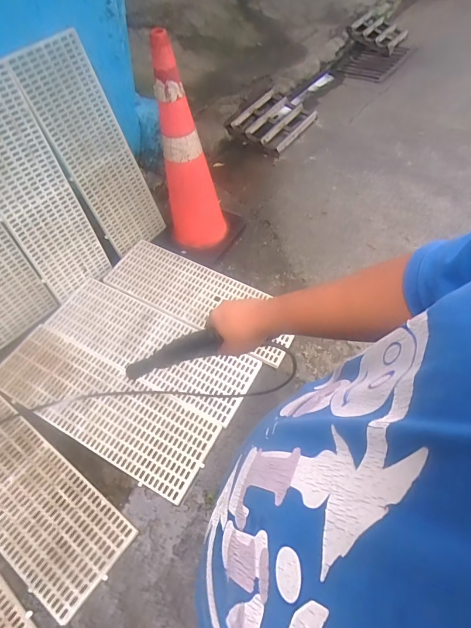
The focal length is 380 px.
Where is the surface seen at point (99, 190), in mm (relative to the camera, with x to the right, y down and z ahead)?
(-637, -575, 1789)

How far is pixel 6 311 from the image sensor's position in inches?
64.35

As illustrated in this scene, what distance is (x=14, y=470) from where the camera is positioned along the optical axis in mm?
1359

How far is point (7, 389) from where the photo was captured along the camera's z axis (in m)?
1.514

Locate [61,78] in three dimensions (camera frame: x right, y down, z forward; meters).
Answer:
(-0.686, -0.926, 1.504)

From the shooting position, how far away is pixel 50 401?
1481 millimetres

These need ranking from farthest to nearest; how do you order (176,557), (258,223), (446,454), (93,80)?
(258,223) → (93,80) → (176,557) → (446,454)

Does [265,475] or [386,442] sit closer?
[386,442]

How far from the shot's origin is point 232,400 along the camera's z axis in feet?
4.848

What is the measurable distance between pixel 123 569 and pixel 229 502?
1.116 meters

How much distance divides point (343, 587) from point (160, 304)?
163.8 centimetres

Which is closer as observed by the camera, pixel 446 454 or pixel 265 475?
pixel 446 454

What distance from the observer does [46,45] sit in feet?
4.696

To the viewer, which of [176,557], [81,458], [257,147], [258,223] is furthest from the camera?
[257,147]

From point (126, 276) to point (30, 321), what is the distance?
46.9cm

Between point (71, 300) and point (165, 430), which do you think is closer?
point (165, 430)

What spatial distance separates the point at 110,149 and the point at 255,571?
6.129 feet

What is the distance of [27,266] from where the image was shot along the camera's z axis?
1634 millimetres

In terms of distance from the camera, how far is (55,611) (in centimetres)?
113.6

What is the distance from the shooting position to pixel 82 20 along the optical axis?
5.003ft

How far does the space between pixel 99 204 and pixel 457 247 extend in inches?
68.68

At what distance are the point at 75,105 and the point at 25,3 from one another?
0.342 metres

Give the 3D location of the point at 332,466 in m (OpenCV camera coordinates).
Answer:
(0.059, 0.092, 0.234)
